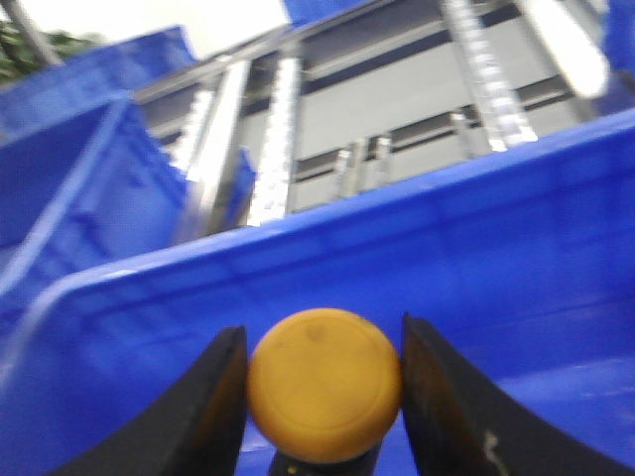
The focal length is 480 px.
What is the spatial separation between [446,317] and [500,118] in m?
0.27

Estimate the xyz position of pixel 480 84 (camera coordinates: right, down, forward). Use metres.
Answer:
(0.190, -0.171, 0.584)

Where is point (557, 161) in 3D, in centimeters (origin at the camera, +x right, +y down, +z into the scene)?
(12.3, -3.5, 25.5)

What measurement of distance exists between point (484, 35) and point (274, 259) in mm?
505

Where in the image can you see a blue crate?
[417, 258]

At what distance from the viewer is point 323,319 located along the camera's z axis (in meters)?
0.12

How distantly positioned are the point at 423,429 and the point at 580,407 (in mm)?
265

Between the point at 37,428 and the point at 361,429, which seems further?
the point at 37,428

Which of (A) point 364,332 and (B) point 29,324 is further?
(B) point 29,324

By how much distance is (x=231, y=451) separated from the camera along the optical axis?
0.313 ft

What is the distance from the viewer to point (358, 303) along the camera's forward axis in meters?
0.34

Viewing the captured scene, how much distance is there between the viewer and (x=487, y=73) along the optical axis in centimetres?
59.0

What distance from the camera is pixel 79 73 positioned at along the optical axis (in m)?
1.27

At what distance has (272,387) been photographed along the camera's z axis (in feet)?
0.35

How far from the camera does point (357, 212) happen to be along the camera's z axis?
282 millimetres

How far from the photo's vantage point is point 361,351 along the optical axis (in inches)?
4.36

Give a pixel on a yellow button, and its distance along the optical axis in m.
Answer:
(324,383), 0.106 m

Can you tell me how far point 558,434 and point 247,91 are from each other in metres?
0.83

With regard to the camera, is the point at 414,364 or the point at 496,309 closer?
the point at 414,364
